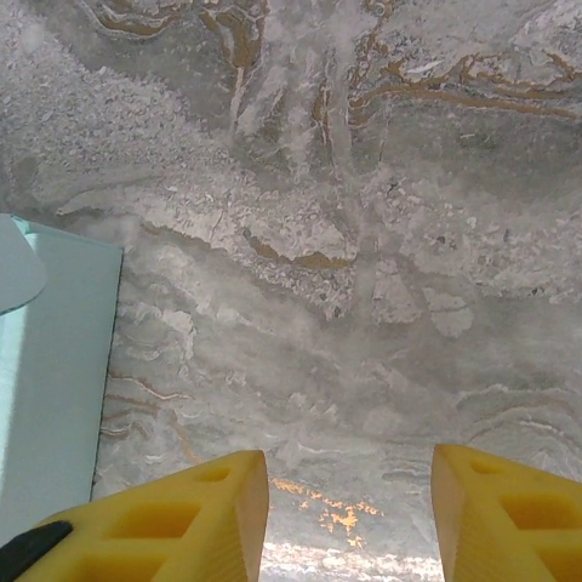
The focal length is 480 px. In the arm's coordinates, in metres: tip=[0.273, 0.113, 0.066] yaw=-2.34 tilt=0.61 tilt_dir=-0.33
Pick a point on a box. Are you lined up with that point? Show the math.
Box: at (34, 284)
Spot straight below the gripper: (397, 425)
Gap right in the image ≈ -0.077 m
Gap up in the image ≈ 0.041 m
Image right, in the arm's axes = (cos(yaw), sin(yaw)) = (cos(-2.34), sin(-2.34)) = (-0.696, -0.718)
Image up, in the arm's axes = (-sin(yaw), cos(yaw)) = (0.718, -0.696)
Move = gap right × image right + gap up × image up = -0.077 × (-0.696, -0.718) + 0.041 × (0.718, -0.696) = (0.083, 0.027) m
Target = tip + move = (0.273, 0.113) + (0.083, 0.027) = (0.356, 0.140) m
Distance to move = √(0.083² + 0.027²) = 0.087 m
Lined up (within 0.02 m)? 0.087 ≥ 0.02, so no
